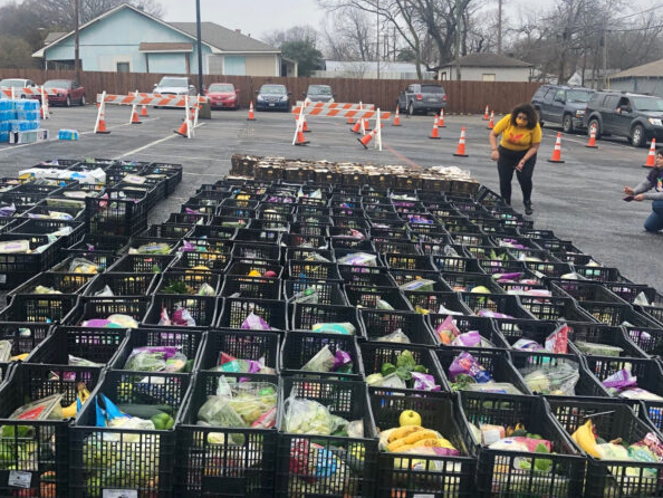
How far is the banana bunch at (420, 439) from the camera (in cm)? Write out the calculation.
Opposite edges: (386, 446), (451, 443)
True size ≈ 30.3 cm
Apparent size = sqrt((451 - 386)^2 + (446 - 443)^2) = 65 px
Focal length ≈ 760 px
Distance from the camera = focal length * true size / apparent size = 760 * 30.3 / 65 = 354.3 cm
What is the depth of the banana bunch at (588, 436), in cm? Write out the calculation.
Opposite edges: (579, 425), (601, 458)
True size ≈ 18.7 cm
Apparent size = sqrt((601 - 579)^2 + (458 - 425)^2) = 40 px
Distance from the camera = focal length * true size / apparent size = 760 * 18.7 / 40 = 355.3 cm
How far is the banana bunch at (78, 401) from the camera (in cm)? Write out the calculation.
Opposite edges: (85, 384), (63, 418)
True size ≈ 20.3 cm
Apparent size = sqrt((85 - 63)^2 + (418 - 384)^2) = 40 px
Distance from the camera = focal length * true size / apparent size = 760 * 20.3 / 40 = 385.7 cm
